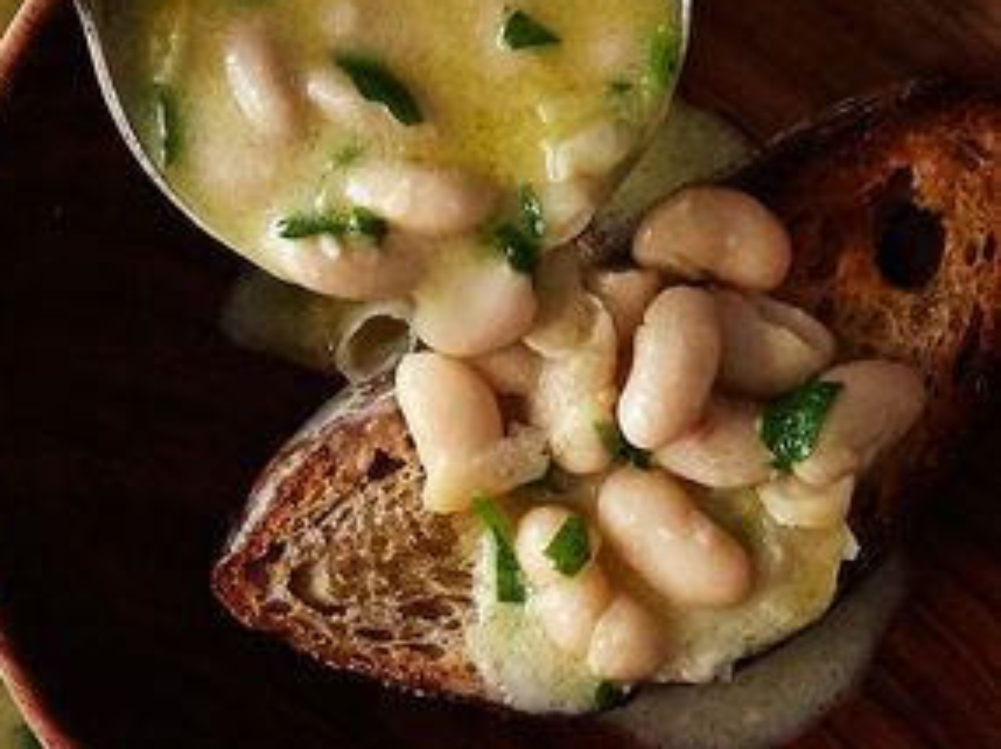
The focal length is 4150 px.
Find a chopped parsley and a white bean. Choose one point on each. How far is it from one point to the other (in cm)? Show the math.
Chopped parsley: pixel (502, 551), depth ≈ 47.8 cm
White bean: pixel (579, 397), depth ≈ 47.3 cm
Difference in the image plane ≈ 2.0 cm
Depth difference = 47.8 - 47.3 = 0.5 cm
Straight-line distance = √(difference in the image plane² + depth difference²) = √(2.0² + 0.5²) = 2.1 cm
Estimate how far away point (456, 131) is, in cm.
46.0
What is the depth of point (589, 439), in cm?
47.3
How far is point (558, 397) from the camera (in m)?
0.474
